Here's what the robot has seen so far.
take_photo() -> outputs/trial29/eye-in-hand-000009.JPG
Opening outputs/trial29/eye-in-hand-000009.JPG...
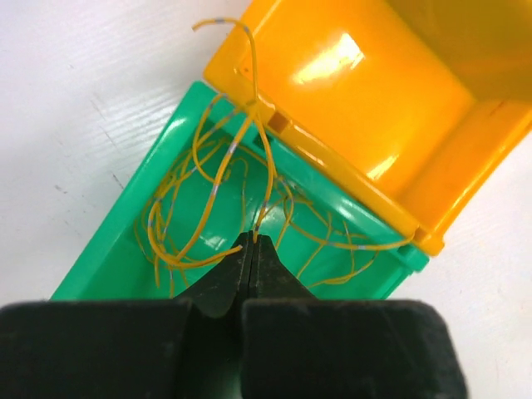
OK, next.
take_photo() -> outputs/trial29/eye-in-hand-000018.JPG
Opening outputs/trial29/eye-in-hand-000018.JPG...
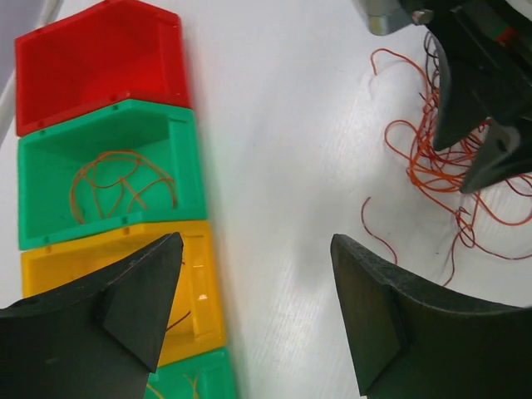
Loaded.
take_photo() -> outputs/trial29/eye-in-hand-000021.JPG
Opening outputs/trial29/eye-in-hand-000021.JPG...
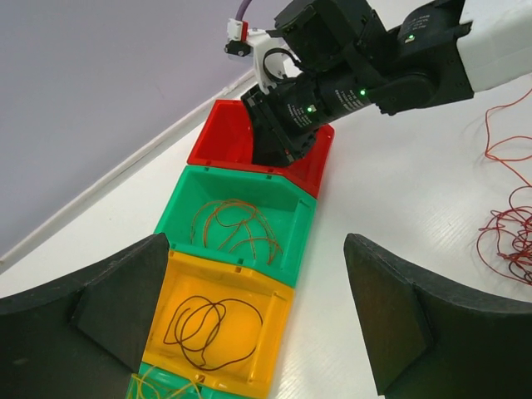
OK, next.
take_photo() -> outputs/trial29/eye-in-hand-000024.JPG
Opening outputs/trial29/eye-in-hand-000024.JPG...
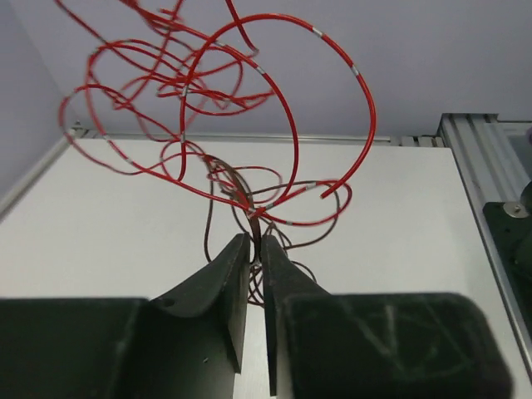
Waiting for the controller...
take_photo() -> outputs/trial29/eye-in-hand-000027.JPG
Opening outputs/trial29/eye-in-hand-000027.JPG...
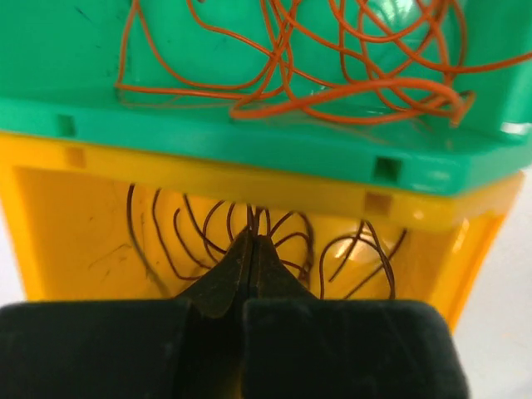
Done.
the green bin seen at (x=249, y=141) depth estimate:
80 millimetres.
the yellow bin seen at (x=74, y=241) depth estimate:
131 millimetres.
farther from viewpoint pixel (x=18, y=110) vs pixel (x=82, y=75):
Pixel (x=82, y=75).
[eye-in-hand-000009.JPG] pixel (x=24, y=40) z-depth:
175 millimetres.
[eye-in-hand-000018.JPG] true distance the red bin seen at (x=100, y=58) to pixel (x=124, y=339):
408 millimetres.
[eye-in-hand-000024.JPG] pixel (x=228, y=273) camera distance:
95 millimetres.
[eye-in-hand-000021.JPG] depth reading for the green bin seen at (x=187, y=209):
439 millimetres.
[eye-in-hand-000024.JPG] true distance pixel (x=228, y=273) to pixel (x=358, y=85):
537 millimetres.
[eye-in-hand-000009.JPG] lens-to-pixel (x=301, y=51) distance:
197 millimetres.
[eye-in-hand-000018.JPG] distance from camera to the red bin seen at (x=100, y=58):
395 millimetres.
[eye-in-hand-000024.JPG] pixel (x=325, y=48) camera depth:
518 millimetres.
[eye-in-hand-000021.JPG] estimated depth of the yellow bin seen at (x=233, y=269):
353 millimetres.
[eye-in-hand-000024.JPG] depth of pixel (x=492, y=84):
522 millimetres.
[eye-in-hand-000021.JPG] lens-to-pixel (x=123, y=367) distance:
104 millimetres.
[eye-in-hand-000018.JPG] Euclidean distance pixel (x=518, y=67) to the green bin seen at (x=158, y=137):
328 millimetres.
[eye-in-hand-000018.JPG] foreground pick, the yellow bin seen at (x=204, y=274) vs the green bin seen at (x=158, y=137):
The yellow bin.
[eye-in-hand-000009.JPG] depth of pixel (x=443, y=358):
30 millimetres.
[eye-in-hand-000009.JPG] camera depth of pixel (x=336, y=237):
238 millimetres.
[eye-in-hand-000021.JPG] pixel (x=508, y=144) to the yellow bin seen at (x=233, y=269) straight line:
398 millimetres.
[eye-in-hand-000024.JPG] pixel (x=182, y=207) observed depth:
488 millimetres.
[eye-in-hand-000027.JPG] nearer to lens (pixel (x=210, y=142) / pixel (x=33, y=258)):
Pixel (x=210, y=142).
